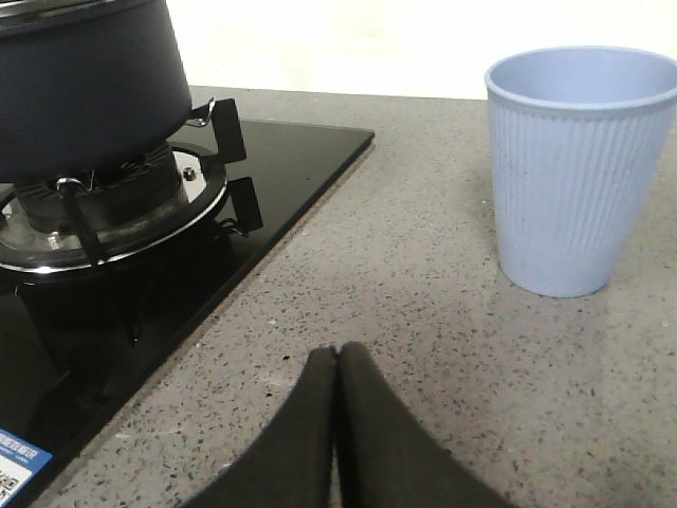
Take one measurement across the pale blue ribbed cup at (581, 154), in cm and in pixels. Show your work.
Real span ≈ 12.2 cm
Opposite edges: (581, 47), (581, 294)
Apparent span = 294 - 47 = 247 px
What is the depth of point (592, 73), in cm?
25.9
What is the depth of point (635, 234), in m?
0.30
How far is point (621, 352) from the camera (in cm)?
23.4
